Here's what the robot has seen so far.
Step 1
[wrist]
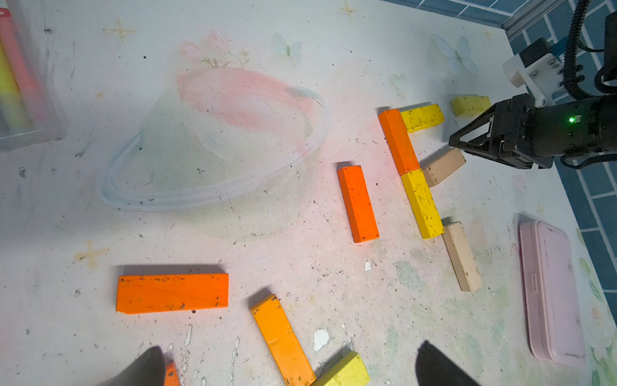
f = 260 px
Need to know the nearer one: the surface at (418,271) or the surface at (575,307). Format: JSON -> {"answer": "surface at (418,271)"}
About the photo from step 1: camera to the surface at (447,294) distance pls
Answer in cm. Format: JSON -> {"answer_cm": 36.4}
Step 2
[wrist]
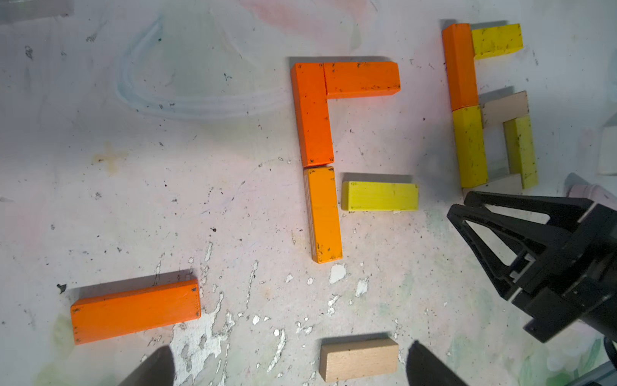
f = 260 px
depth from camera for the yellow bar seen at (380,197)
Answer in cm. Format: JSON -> {"answer_cm": 27.8}
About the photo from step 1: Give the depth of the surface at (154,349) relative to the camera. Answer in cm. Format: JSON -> {"answer_cm": 8.4}
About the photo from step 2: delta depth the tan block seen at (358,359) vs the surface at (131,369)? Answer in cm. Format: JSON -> {"answer_cm": 6.8}
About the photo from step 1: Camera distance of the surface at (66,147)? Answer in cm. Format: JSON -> {"answer_cm": 21.3}
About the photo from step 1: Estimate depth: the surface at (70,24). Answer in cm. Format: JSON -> {"answer_cm": 24.0}
